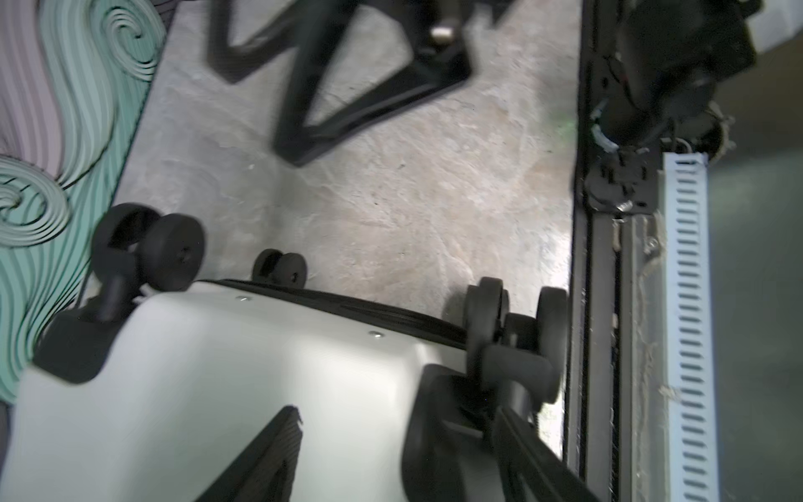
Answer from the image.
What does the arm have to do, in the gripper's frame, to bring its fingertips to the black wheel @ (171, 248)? left by 16.2 cm, up by 0.0 cm, forward by 12.0 cm
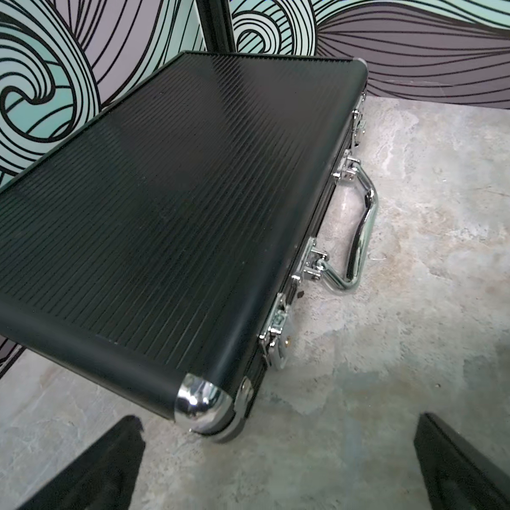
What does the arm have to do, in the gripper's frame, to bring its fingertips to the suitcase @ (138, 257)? left by 7.1 cm, up by 2.4 cm, forward by 6.5 cm
